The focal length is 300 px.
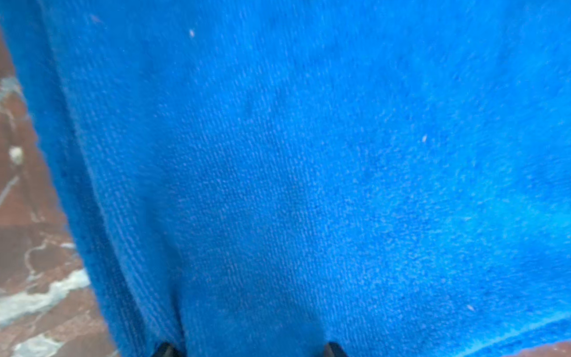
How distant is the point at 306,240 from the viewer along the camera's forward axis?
0.309 ft

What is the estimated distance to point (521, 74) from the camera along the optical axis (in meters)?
0.104

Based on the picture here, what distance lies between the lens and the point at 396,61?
9.5cm

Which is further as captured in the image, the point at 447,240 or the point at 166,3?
the point at 447,240

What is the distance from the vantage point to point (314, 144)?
0.302ft

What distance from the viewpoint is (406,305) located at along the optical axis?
10.2 centimetres

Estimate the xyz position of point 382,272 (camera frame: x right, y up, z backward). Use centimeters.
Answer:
(3.1, -2.9, -10.0)

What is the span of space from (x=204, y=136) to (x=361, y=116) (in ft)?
0.155

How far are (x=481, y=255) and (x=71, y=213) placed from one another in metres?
0.130

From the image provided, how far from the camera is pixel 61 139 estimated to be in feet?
0.254

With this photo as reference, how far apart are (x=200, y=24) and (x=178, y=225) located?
0.054 metres

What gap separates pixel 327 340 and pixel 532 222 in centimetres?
7.7

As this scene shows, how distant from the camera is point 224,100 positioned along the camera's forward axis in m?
0.086

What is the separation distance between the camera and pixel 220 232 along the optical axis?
8.9 cm

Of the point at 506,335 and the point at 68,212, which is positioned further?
the point at 506,335

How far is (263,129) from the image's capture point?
0.089 meters

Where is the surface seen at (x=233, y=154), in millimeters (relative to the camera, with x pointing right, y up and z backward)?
(-16, 6, -88)

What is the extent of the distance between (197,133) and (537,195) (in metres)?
0.111

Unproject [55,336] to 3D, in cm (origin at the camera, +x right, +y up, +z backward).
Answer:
(-7.4, -4.7, -8.6)

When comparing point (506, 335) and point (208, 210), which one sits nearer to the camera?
point (208, 210)

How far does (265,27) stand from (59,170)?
7.0 centimetres
